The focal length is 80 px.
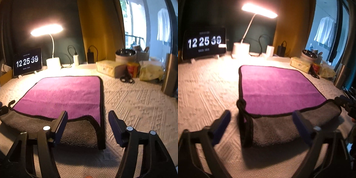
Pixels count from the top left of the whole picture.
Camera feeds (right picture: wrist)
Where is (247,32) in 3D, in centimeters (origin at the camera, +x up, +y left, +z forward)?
(32.3, 10.4, 39.3)

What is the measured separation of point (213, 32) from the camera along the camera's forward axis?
1.000 feet

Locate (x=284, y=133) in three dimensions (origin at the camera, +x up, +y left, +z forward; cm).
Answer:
(-7.1, -2.9, 11.8)

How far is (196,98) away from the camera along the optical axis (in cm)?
14.4

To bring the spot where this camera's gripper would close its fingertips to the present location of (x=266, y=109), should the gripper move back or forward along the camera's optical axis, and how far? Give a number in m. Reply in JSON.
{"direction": "forward", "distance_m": 0.043}

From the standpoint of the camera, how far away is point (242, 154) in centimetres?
9.3

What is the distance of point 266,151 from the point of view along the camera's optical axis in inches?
4.13

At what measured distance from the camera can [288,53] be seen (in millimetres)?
559

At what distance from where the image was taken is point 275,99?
20.7cm

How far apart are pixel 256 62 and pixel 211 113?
1.068 feet

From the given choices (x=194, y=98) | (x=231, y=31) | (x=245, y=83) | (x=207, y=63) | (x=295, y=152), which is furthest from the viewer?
(x=231, y=31)

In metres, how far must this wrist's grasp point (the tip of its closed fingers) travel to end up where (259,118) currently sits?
0.02

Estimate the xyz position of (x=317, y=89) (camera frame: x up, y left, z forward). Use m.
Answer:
(0.000, -0.212, 0.308)

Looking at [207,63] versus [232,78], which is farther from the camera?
[207,63]

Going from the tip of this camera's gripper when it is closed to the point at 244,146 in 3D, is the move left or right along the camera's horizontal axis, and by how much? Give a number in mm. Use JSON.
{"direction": "left", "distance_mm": 21}

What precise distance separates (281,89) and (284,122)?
0.12 metres

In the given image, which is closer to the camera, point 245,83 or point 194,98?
point 194,98

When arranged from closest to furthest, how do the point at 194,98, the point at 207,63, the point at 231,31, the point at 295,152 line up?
the point at 295,152 < the point at 194,98 < the point at 207,63 < the point at 231,31

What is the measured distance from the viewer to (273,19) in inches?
15.08

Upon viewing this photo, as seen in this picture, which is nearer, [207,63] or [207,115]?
[207,115]

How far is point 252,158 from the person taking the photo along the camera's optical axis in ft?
0.30

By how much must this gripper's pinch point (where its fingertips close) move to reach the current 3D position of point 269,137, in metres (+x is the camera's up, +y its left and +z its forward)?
(-0.035, -0.013, -0.022)

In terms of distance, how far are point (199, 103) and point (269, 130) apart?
0.511ft

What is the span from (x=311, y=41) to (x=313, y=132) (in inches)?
98.94

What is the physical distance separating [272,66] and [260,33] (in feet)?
0.78

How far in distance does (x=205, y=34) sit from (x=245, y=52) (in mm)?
259

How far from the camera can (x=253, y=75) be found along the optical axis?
280 millimetres
